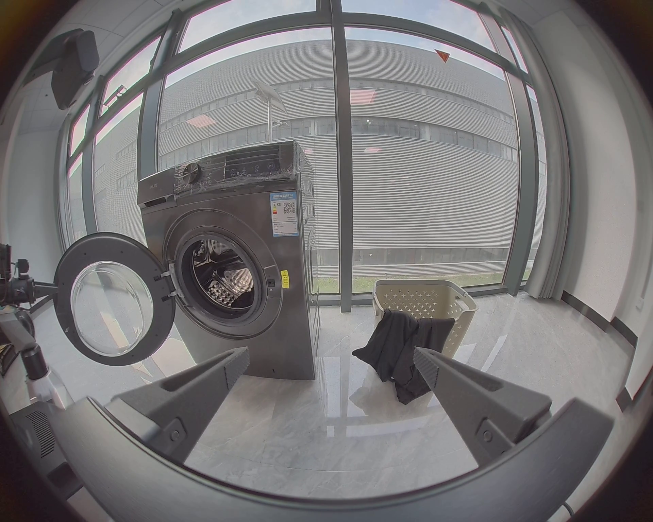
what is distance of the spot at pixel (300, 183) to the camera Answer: About 42 cm.
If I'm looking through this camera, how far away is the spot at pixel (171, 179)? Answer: About 39 cm.
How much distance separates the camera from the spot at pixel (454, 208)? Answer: About 101 cm.
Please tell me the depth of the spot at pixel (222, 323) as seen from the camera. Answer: About 56 cm.
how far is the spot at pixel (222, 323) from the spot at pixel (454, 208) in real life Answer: About 144 cm.
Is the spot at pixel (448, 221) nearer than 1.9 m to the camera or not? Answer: Yes.
